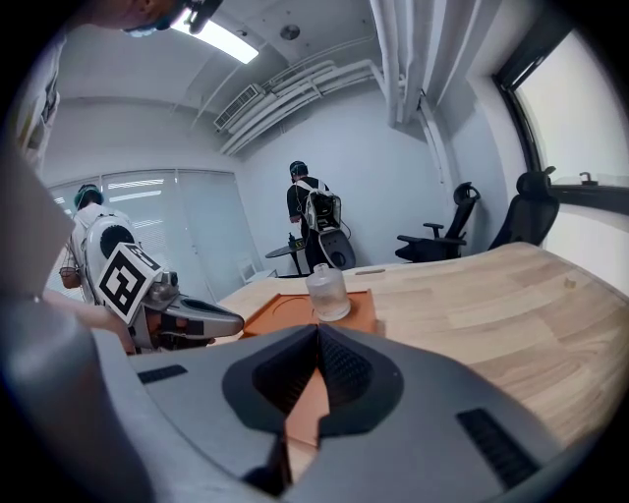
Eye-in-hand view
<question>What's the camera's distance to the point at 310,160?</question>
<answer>2.02 metres</answer>
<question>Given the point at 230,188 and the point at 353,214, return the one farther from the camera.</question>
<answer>The point at 230,188</answer>
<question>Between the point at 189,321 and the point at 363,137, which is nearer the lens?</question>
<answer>The point at 189,321</answer>
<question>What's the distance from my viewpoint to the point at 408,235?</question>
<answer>1.77 metres</answer>
